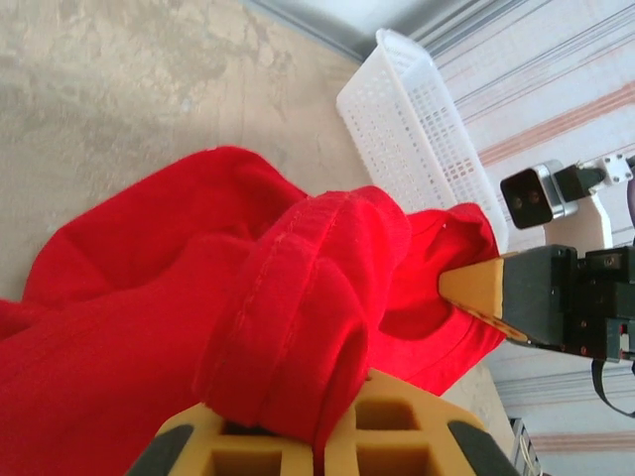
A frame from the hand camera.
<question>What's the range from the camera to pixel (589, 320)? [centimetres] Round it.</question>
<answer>22</answer>
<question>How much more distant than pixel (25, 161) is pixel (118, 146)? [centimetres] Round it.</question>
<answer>5</answer>
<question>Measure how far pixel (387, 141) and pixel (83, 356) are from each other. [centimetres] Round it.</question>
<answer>43</answer>
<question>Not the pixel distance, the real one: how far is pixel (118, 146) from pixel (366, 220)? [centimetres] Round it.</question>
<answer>23</answer>
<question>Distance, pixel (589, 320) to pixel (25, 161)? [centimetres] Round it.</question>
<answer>33</answer>
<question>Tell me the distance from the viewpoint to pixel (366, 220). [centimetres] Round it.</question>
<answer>9</answer>
